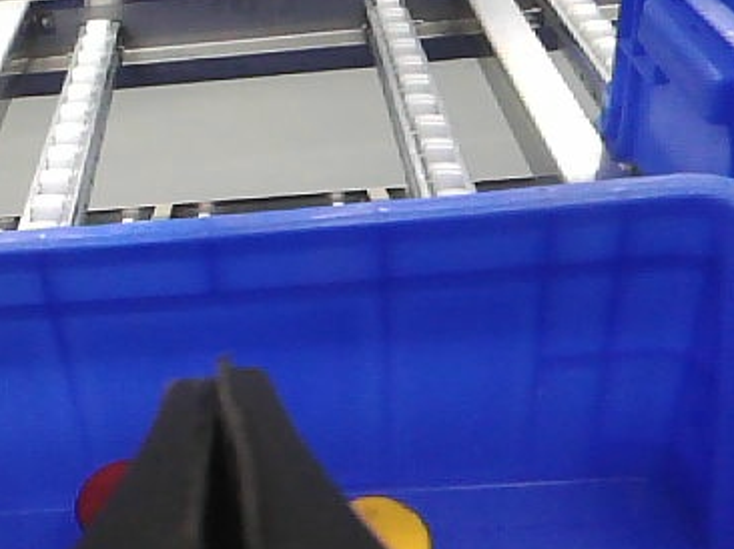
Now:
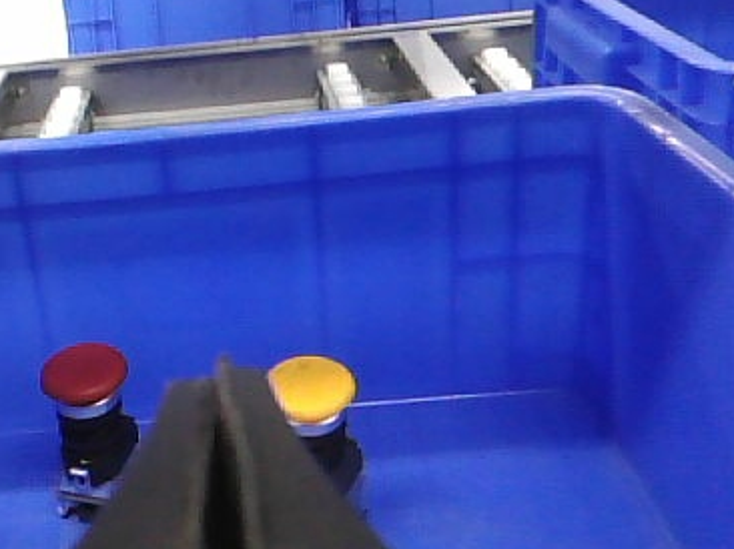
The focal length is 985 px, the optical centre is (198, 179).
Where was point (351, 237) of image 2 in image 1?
[423, 333]
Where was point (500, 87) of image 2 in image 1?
[567, 30]
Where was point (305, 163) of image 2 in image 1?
[373, 261]
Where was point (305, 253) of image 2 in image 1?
[369, 349]
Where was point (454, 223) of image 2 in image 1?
[541, 320]
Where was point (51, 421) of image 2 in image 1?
hidden
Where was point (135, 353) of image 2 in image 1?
hidden
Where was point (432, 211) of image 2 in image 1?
[516, 308]
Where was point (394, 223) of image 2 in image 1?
[472, 320]
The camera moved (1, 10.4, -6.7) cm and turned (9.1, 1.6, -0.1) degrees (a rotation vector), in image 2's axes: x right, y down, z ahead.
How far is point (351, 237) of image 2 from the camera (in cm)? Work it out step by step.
Same point in image 1: (423, 333)
Lens distortion: small
Corrected for the turn = (423, 333) rotated by (-9.1, -1.6, 0.1) degrees = (402, 498)
Shift in y = 498 - 237 = 261 px
Pixels from centre = 498 - 179 = 319 px
Depth = (focal length * move down - pixels from centre * move ahead) / shift = (985 * 10.4 - 319 * (-6.7)) / 261 = (10244 - (-2137.3)) / 261 = 12381.3 / 261 = 47.4 cm
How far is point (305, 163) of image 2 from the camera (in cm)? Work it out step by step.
Same point in image 1: (373, 261)
Lens distortion: small
Corrected for the turn = (373, 261) rotated by (-9.1, -1.6, 0.1) degrees = (349, 422)
Shift in y = 422 - 163 = 259 px
Pixels from centre = 422 - 179 = 243 px
Depth = (focal length * move down - pixels from centre * move ahead) / shift = (985 * 10.4 - 243 * (-6.7)) / 259 = (10244 - (-1628.1)) / 259 = 11872.1 / 259 = 45.8 cm
